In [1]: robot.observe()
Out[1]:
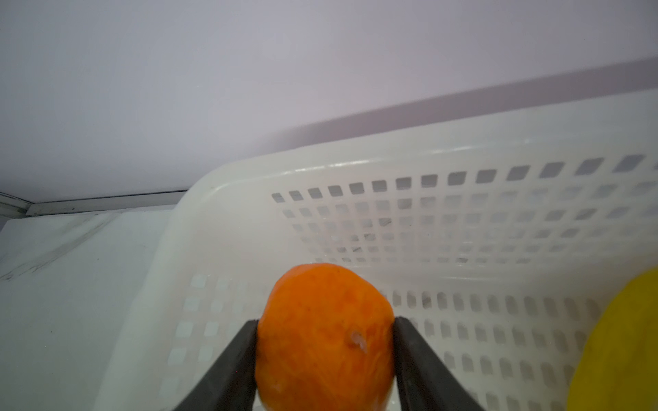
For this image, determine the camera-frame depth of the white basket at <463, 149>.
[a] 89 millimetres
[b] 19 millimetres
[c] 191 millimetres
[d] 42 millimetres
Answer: a
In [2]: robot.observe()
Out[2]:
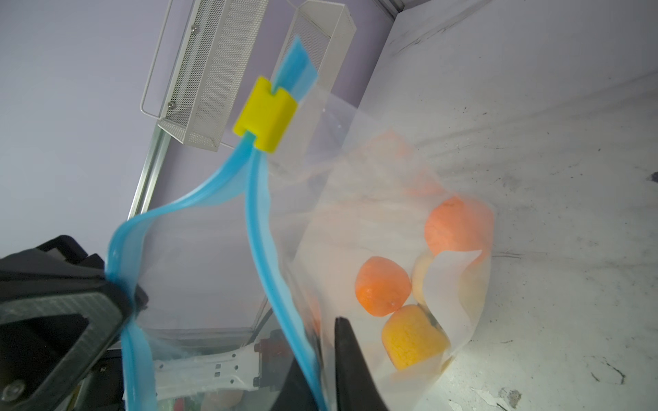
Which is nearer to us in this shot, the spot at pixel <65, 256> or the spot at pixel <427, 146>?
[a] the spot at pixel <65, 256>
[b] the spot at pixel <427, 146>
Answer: a
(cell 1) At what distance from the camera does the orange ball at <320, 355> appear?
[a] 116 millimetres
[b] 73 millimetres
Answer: b
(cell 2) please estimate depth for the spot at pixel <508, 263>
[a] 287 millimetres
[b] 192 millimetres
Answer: a
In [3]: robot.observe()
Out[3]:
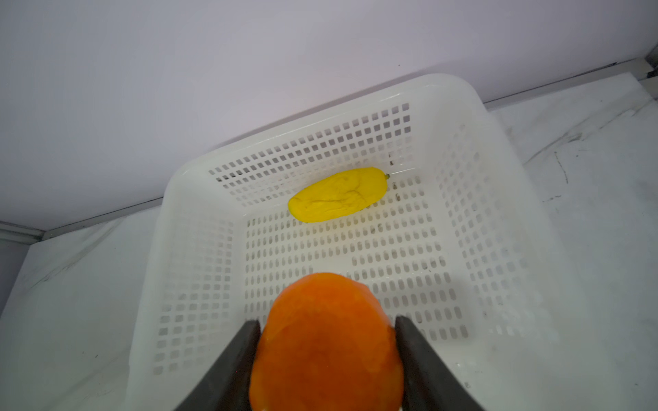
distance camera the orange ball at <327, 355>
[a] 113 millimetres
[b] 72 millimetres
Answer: b
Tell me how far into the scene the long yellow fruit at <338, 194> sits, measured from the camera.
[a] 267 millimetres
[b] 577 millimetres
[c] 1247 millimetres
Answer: a
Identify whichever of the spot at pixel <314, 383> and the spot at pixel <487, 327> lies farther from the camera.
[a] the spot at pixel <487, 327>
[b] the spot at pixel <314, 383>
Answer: a
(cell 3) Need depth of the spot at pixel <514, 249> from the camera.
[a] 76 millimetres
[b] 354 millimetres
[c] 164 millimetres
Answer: c
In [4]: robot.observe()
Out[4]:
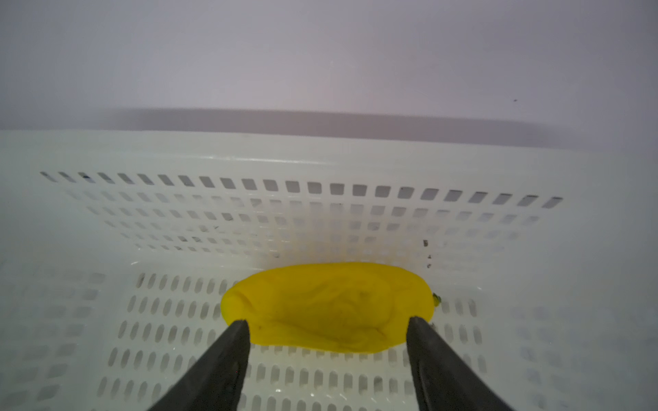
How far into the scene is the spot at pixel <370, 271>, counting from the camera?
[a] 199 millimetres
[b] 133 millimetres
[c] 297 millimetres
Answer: b
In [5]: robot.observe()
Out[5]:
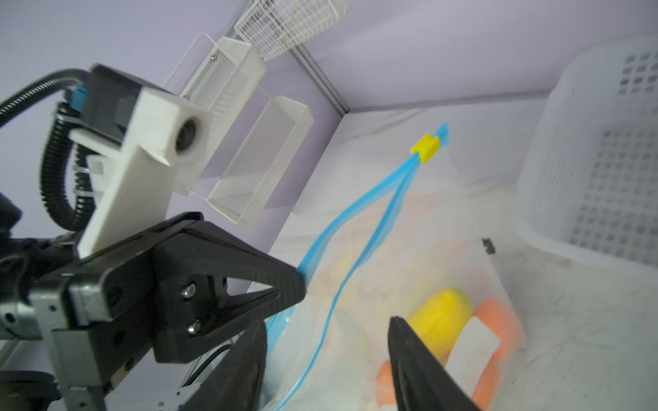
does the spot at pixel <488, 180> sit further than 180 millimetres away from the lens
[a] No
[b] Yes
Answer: b
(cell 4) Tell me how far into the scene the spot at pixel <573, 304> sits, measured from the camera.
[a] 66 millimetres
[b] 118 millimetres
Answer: b
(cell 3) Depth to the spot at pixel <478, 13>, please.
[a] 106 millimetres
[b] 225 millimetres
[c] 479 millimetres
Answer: b
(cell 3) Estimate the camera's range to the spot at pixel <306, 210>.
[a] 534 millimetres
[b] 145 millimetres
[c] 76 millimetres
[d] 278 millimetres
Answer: d
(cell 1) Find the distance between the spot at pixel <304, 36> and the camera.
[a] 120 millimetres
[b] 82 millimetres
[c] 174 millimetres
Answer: a
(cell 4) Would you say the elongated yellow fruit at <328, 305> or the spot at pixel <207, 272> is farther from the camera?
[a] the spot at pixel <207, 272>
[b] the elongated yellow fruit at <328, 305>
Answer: a
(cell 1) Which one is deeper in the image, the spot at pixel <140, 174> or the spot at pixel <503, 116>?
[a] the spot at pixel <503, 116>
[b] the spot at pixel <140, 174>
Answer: b
